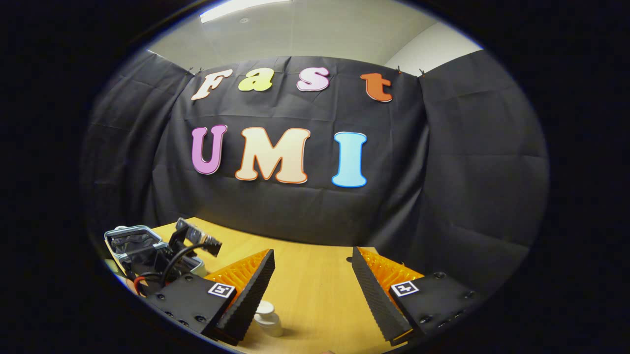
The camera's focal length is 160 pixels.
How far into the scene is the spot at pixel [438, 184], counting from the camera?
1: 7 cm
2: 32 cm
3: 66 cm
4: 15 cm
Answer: 3
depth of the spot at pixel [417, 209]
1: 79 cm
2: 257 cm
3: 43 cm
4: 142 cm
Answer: 1
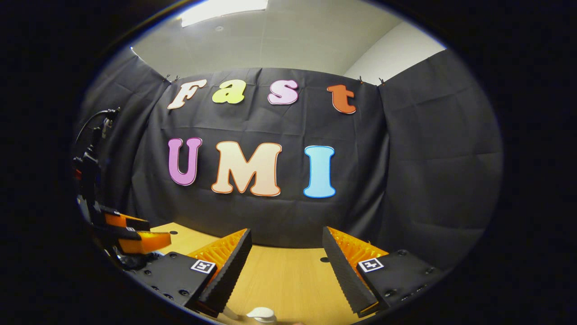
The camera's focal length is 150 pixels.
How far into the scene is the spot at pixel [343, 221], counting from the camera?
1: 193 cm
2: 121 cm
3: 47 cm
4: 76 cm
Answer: 4
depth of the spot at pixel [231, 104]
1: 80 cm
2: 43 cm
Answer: 1
